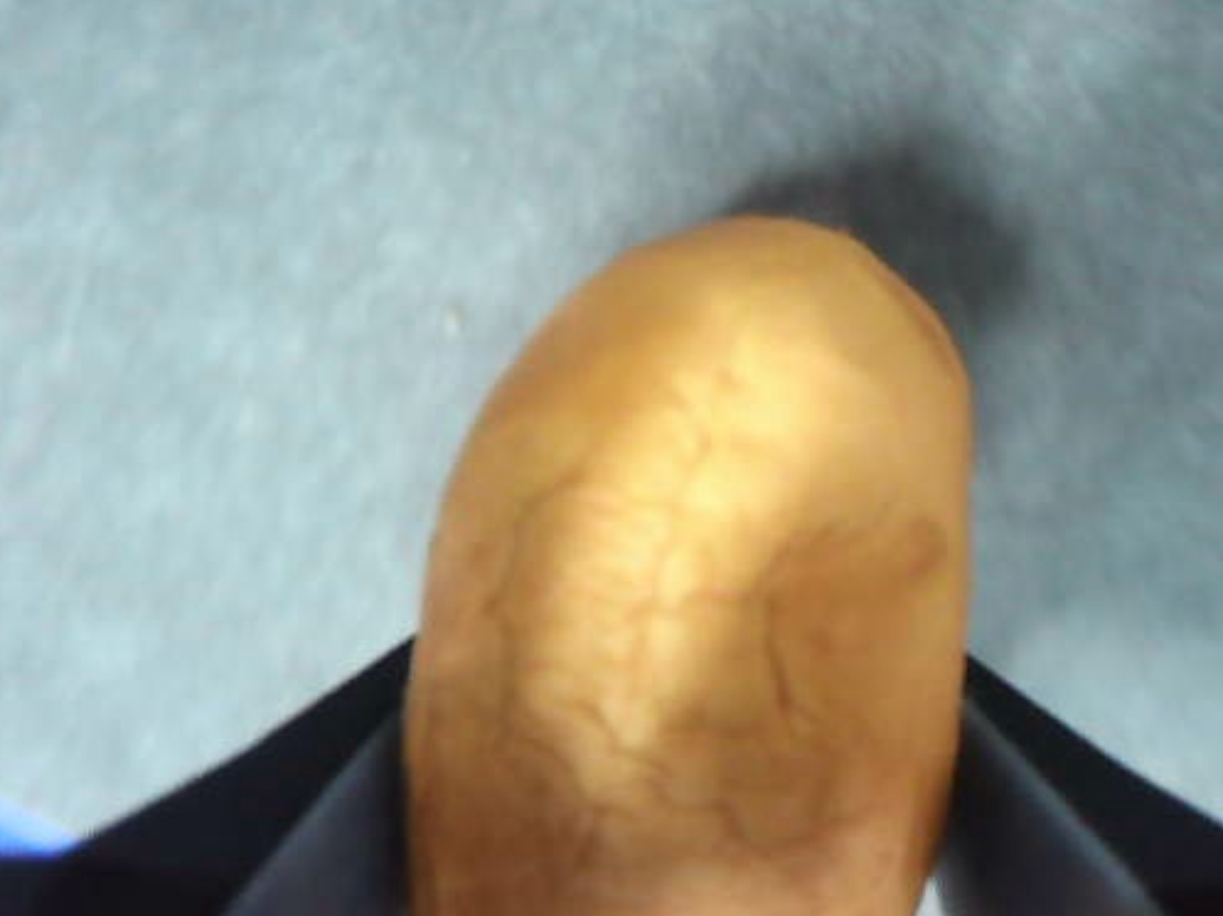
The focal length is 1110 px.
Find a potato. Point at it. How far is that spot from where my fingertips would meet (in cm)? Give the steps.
Where the fingertips would meet: pixel (690, 653), depth ≈ 13.4 cm
Potato: pixel (680, 725), depth ≈ 8.2 cm
Ahead = object depth - fingertip depth = 8.2 - 13.4 = -5.2 cm
Right of the fingertips ≈ -0.1 cm
Down from the fingertips ≈ -0.5 cm
Straight-line distance = √(ahead² + right² + down²) = √((-5.2)² + (-0.1)² + (-0.5)²) = 5.2 cm
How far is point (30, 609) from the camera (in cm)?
16.9
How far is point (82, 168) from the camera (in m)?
0.151
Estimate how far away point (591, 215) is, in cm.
14.3
